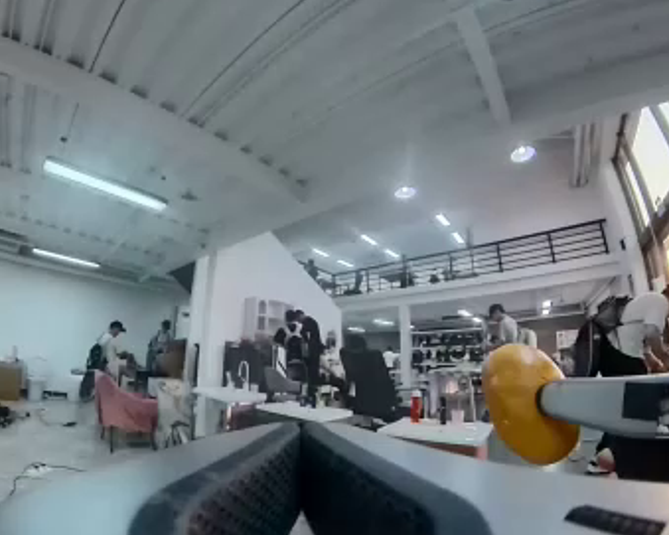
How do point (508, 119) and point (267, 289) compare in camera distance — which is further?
point (267, 289)

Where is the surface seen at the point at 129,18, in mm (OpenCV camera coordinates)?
(-1115, -1434, 1174)

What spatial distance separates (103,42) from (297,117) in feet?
4.697

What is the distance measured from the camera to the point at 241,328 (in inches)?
184.56

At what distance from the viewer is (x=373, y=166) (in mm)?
2597

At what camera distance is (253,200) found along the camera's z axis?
3316 mm

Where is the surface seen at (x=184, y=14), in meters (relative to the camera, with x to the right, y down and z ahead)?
(-0.788, -1.418, 1.248)

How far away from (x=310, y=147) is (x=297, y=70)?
31.69 inches

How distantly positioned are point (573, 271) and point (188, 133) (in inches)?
272.89

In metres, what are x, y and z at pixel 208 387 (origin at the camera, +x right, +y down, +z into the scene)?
(-1.638, 1.597, 3.559)

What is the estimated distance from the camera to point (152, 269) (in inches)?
198.91

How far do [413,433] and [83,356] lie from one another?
5.603 metres

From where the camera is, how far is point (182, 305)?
554.0cm

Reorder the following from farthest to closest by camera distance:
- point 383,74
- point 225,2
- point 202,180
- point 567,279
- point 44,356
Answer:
point 567,279 > point 44,356 > point 202,180 > point 383,74 > point 225,2

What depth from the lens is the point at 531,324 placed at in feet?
19.471

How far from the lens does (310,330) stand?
17.065 ft

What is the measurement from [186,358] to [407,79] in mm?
4231

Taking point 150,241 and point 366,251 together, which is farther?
point 366,251

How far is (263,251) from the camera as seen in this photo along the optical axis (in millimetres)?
5395

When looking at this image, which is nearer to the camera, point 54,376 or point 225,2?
point 225,2

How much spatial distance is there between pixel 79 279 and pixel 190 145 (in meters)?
4.462

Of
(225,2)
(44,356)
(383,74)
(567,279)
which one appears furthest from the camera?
(567,279)

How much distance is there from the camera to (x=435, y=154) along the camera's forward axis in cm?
227.9
